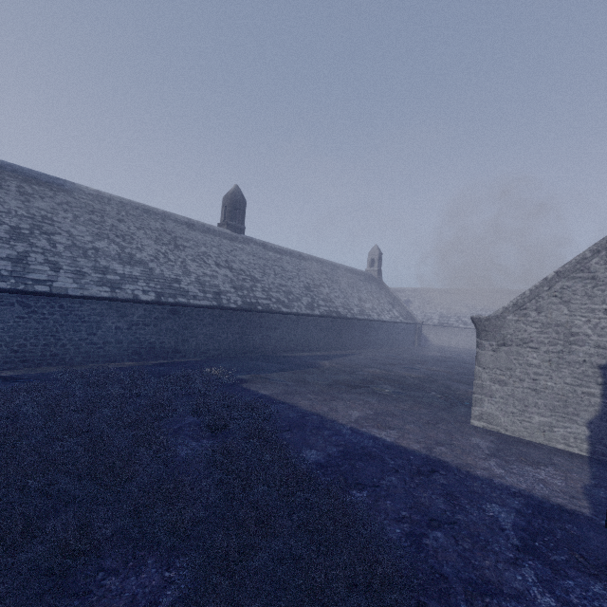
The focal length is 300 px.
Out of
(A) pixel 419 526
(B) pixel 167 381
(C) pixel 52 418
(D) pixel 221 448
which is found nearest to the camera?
(A) pixel 419 526

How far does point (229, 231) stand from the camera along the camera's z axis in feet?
81.4

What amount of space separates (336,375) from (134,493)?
11.7 meters

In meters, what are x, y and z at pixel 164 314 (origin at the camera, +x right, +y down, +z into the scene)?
(-6.81, 0.53, 14.88)

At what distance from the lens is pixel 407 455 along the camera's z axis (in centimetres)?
671

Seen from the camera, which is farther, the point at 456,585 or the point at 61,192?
the point at 61,192

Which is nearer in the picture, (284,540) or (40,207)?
(284,540)

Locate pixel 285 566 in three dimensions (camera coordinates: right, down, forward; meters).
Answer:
(-0.18, 2.58, 2.97)

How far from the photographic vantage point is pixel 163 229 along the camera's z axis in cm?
1942

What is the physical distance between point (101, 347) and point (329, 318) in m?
15.9

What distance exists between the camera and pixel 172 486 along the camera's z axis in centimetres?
418

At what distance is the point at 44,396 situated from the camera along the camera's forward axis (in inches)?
294

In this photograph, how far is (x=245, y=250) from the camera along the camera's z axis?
2434 cm

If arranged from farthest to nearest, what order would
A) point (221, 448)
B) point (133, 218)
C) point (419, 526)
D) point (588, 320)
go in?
point (133, 218) → point (588, 320) → point (221, 448) → point (419, 526)

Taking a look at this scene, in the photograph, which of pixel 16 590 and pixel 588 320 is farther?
pixel 588 320

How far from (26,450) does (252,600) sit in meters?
4.29

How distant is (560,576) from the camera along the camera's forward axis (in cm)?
373

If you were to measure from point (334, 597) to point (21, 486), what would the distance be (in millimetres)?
4227

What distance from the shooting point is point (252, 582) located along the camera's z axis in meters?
2.96

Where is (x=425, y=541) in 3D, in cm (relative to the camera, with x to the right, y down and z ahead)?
(166, 323, 412)

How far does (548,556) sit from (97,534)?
565 cm

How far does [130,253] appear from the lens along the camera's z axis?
15688 mm

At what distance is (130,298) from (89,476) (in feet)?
35.3
